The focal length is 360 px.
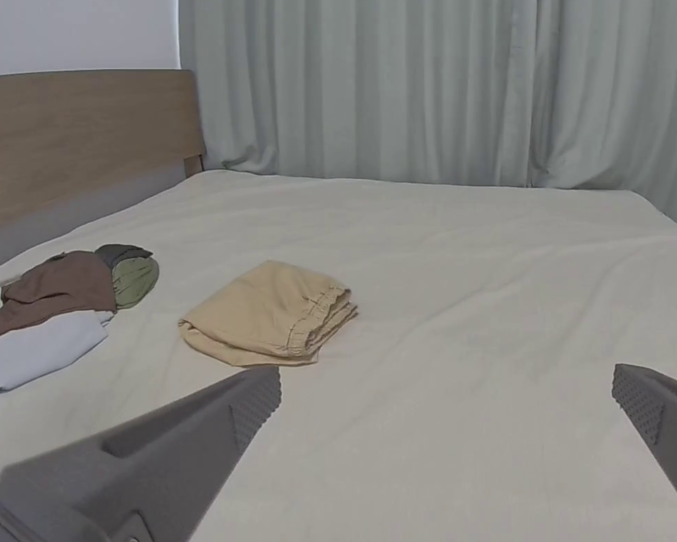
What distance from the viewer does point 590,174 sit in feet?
3.70

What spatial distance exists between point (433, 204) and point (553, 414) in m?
0.87

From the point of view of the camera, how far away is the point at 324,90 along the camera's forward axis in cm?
136.4

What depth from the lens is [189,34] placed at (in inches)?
55.38

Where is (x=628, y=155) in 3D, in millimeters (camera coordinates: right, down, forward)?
(1121, -417, 1047)

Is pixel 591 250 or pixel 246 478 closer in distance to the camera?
pixel 246 478

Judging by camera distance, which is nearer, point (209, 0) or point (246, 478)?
point (246, 478)

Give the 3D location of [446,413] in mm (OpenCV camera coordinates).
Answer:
(125, 181, 432)

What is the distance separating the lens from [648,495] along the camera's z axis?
0.865 ft

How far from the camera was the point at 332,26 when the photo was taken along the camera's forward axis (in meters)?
1.24

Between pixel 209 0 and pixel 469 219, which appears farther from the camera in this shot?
pixel 209 0

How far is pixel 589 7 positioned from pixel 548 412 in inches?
53.25

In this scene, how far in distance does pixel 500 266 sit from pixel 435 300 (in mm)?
197

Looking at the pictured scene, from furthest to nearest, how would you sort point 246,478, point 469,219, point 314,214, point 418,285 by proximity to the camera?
1. point 314,214
2. point 469,219
3. point 418,285
4. point 246,478

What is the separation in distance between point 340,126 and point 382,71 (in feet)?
0.97

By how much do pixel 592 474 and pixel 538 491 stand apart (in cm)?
6.5

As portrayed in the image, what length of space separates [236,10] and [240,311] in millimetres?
1369

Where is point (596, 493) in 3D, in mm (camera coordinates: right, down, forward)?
(243, 250, 291)

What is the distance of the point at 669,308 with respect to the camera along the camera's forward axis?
19.65 inches

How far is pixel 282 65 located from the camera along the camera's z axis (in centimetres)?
138.6

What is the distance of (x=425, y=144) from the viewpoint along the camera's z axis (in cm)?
134.4

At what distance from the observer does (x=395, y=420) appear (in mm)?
439

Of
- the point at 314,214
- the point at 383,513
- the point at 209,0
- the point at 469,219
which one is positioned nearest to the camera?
the point at 383,513
